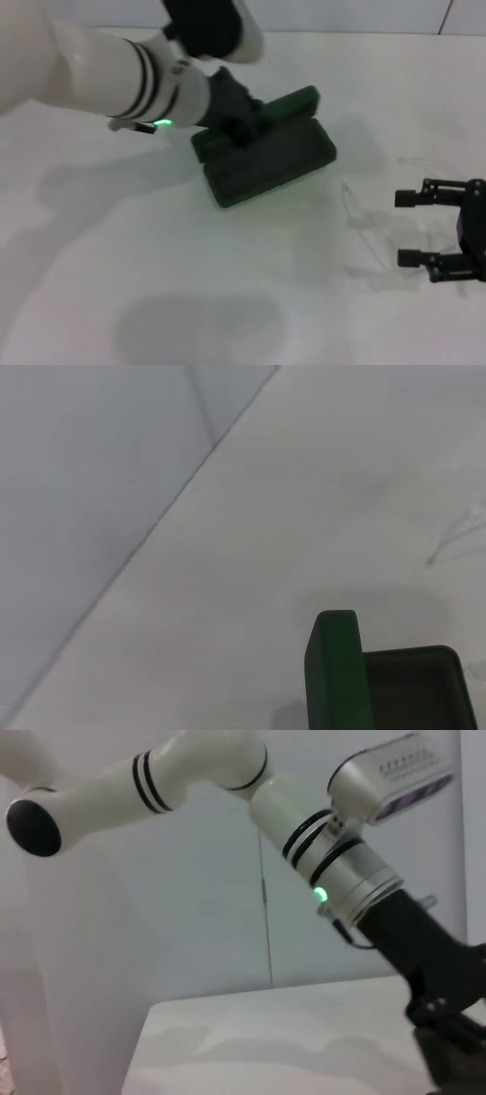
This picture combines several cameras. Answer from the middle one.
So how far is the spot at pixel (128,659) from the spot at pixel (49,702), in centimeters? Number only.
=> 6.7
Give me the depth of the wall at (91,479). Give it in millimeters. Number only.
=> 360
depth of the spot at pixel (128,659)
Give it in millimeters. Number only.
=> 363
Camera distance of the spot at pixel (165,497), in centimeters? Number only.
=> 45.5
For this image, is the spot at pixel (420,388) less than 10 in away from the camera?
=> no
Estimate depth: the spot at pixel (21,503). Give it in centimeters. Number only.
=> 31.1
